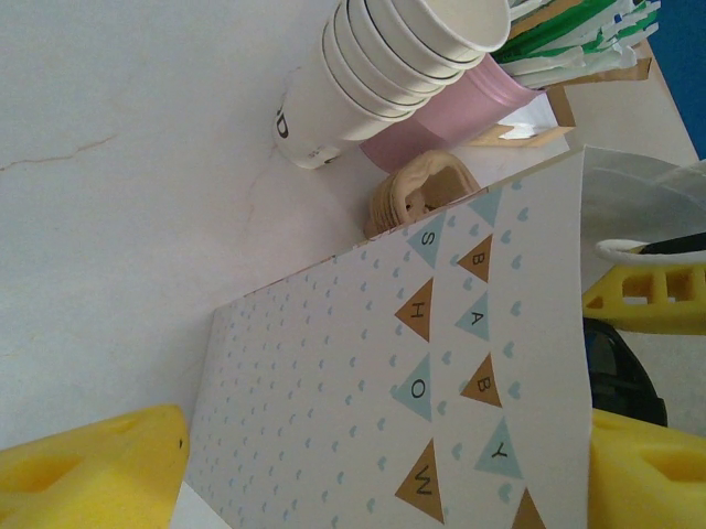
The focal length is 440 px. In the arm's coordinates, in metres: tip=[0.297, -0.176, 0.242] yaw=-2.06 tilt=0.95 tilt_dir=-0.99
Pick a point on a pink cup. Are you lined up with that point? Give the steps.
Pink cup: at (487, 94)
Where the gripper would land if it went straight down: (162, 423)
Error right in the image ~ 0.178 m
Error up in the image ~ 0.235 m
Image right, in the arm's axes = (cos(yaw), sin(yaw)) = (cos(-2.06), sin(-2.06)) = (-0.470, -0.883)
Image up, in the arm's axes = (-sin(yaw), cos(yaw)) = (0.883, -0.470)
Move = error right * image right + error up * image up = 0.178 * (-0.470, -0.883) + 0.235 * (0.883, -0.470) = (0.124, -0.268) m
Goal = tip + move = (0.297, -0.176) + (0.124, -0.268) = (0.421, -0.444) m
Distance to move = sqrt(0.124**2 + (-0.268)**2) = 0.295 m
Lined up (within 0.02 m)? 0.295 >= 0.02, so no
